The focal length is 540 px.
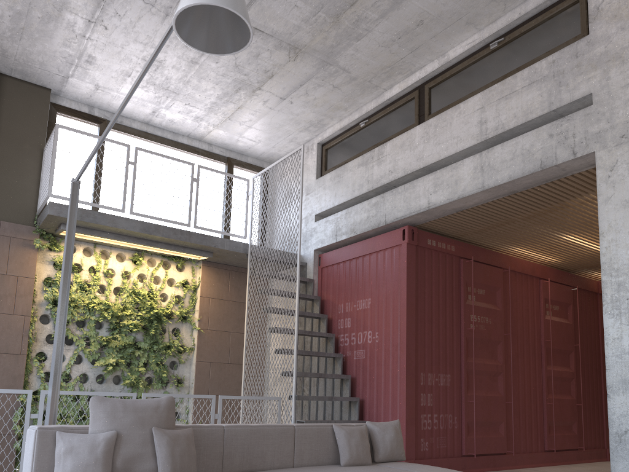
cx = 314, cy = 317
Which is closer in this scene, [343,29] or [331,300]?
[343,29]

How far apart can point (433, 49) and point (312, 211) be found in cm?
292

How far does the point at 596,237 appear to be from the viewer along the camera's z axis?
726cm

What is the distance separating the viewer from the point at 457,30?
6.03 metres

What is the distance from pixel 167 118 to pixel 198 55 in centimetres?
178

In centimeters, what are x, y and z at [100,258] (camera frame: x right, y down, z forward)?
(-307, -84, 771)

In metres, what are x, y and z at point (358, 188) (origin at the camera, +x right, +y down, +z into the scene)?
(0.61, -1.80, 7.53)

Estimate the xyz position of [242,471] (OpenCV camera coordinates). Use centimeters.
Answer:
(-53, 114, 398)

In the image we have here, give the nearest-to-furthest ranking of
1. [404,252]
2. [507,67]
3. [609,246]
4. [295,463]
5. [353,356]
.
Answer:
[295,463], [609,246], [507,67], [404,252], [353,356]

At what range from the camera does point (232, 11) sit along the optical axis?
9.41ft

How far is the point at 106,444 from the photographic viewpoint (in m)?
3.24

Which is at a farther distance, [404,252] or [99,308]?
[99,308]

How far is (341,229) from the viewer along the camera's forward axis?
7743 millimetres

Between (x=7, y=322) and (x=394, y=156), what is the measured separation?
17.7ft

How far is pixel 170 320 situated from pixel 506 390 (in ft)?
16.6

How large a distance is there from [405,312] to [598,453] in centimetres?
483

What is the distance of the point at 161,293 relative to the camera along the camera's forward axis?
8200 millimetres

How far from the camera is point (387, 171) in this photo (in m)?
7.06

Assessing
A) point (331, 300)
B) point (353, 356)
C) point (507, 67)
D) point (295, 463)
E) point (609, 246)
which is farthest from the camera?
point (331, 300)

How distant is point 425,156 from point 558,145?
1.75m

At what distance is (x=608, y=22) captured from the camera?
481 cm

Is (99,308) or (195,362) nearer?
(99,308)

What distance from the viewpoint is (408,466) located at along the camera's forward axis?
14.3 ft
